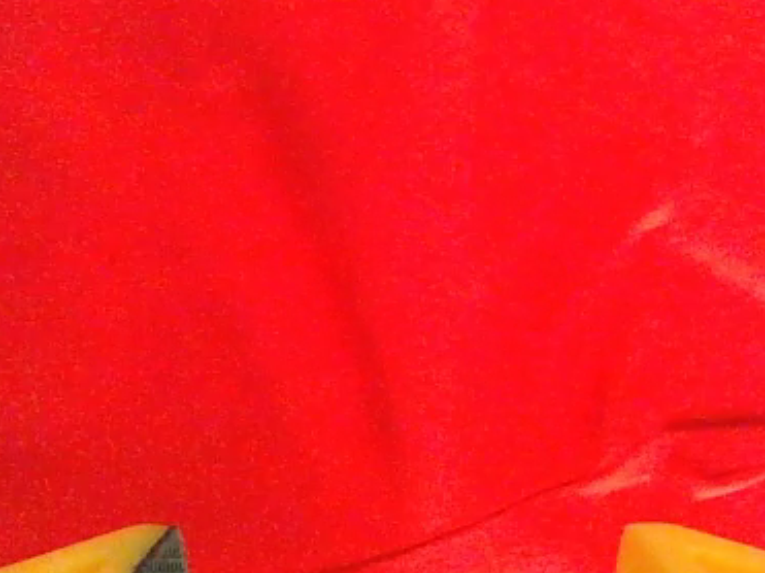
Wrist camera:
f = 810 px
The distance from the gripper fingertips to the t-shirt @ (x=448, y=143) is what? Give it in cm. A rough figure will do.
11 cm.
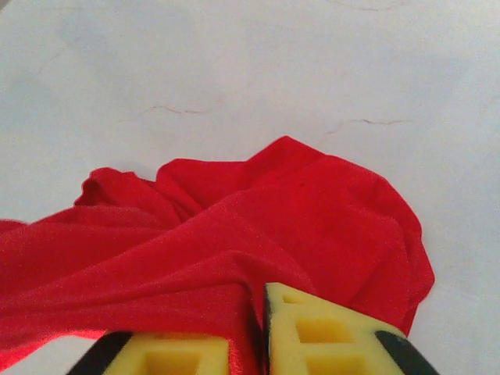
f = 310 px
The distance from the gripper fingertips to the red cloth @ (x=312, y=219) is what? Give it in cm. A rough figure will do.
18 cm.
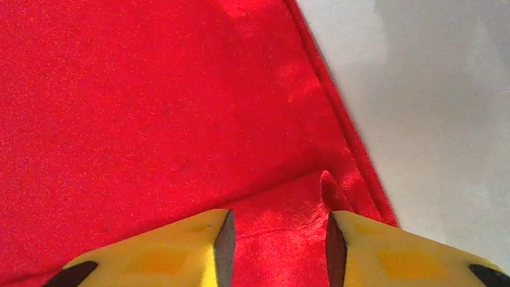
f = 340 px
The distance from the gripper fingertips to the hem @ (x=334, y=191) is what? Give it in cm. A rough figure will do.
4 cm.
